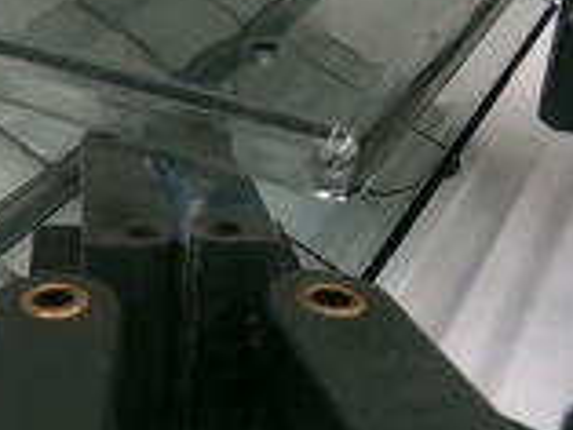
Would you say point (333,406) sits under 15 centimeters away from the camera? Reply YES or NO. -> YES
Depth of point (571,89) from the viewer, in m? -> 0.153 meters
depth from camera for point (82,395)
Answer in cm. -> 6.2 centimeters
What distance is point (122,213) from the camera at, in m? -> 0.087 meters
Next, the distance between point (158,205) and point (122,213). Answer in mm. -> 5 millimeters
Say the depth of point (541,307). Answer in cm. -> 22.5 centimeters
